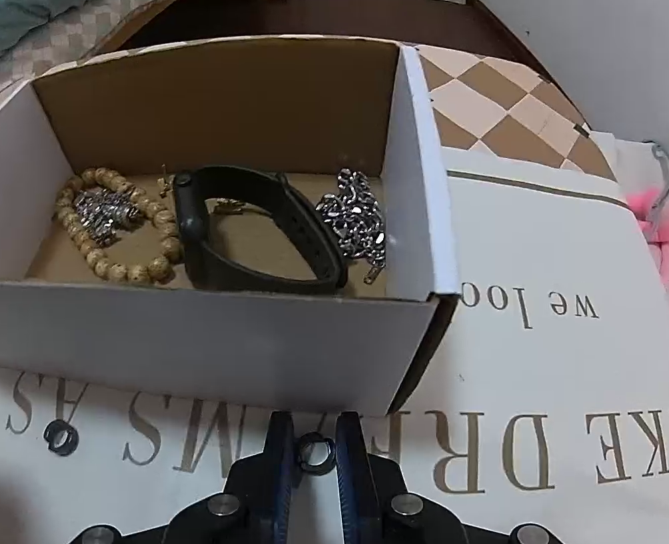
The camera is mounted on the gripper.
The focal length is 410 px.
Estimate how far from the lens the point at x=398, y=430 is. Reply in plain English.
126 mm from the camera.
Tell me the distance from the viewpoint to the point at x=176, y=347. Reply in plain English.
Somewhere near 95 mm.
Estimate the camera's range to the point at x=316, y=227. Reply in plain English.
152 mm from the camera.
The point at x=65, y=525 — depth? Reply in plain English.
It's 98 mm away.
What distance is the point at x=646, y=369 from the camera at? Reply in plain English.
Depth: 141 mm.
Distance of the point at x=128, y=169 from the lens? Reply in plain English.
It's roughly 193 mm from the lens.
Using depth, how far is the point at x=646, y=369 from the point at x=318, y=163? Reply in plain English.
Roughly 179 mm in a straight line.
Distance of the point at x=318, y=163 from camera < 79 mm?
No
